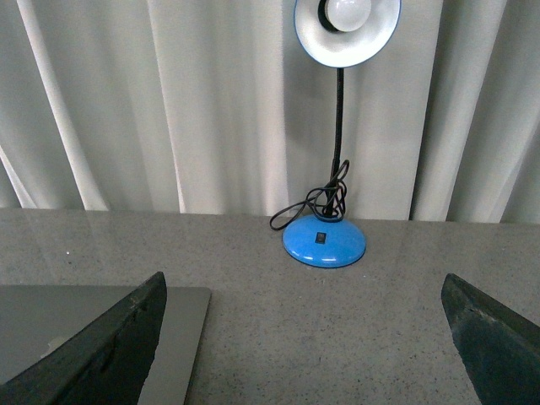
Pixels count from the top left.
- How much lateral travel brings the tool tip in line with the blue-based desk lamp at <342, 33> in centimetres? Tell me briefly.
- Looks like 7.3 centimeters right.
- Tell me the distance between the camera and the blue-based desk lamp at <342, 33>. Give it in centimetres. Tell me briefly.
- Looks like 38.5 centimeters.
